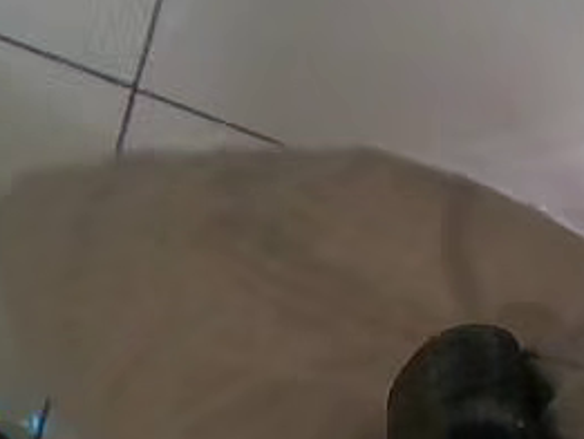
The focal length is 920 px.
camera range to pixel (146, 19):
67cm
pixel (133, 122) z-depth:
66cm
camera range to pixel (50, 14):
64cm
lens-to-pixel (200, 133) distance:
68cm
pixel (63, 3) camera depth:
65cm
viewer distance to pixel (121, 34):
66cm
